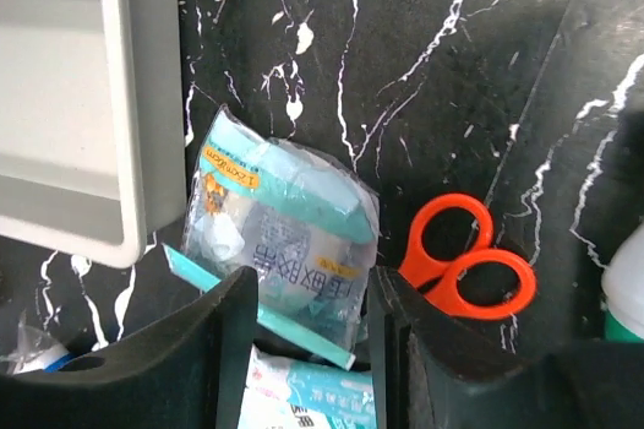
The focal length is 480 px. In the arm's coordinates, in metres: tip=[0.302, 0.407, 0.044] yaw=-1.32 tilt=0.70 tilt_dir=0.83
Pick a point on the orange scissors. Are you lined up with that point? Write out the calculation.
Orange scissors: pixel (419, 267)
Spot straight below the gripper: (324, 263)
Gap right in the image ≈ 0.029 m
Gap up in the image ≈ 0.000 m
Image right, in the arm's axes = (cos(yaw), sin(yaw)) = (cos(-1.32), sin(-1.32)) = (0.248, -0.969)
Image up, in the arm's axes = (-sin(yaw), cos(yaw)) = (0.969, 0.248)
Move = gap right × image right + gap up × image up = 0.029 × (0.248, -0.969) + 0.000 × (0.969, 0.248) = (0.007, -0.028) m
Goal = tip + move = (0.302, 0.407) + (0.007, -0.028) = (0.309, 0.379) m
Distance to move = √(0.007² + (-0.028)²) = 0.029 m
Lined up (within 0.02 m)? 0.029 ≥ 0.02, so no
